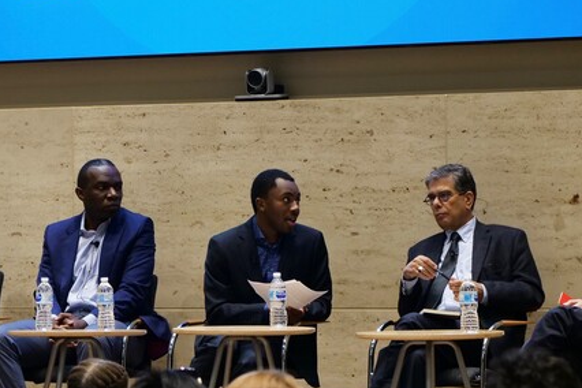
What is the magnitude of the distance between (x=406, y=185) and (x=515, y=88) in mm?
768

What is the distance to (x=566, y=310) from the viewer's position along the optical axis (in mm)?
8482

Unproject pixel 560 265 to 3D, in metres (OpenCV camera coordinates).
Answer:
(1.38, 0.37, 10.22)

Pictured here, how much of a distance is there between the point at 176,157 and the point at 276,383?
692 centimetres

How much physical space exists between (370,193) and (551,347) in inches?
92.4

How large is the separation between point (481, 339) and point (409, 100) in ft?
6.67

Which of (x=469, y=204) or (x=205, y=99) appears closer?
(x=469, y=204)

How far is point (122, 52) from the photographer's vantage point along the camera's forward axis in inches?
441

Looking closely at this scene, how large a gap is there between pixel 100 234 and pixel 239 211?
1030 mm

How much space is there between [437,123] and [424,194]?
1.25 ft

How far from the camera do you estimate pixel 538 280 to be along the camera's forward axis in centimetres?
925

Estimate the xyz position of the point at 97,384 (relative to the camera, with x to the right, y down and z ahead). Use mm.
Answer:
(-561, 553, 5782)

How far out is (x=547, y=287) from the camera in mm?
10261

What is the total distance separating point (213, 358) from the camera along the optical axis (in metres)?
9.46

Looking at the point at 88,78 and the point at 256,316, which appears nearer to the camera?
the point at 256,316

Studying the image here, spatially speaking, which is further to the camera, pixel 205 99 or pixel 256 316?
pixel 205 99

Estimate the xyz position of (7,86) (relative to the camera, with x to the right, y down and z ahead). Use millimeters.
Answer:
(-1665, -630, 11705)

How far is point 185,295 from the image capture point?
1098 cm

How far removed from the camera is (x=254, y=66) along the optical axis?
1105cm

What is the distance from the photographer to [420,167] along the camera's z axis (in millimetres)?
10512

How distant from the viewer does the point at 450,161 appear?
10.5 m
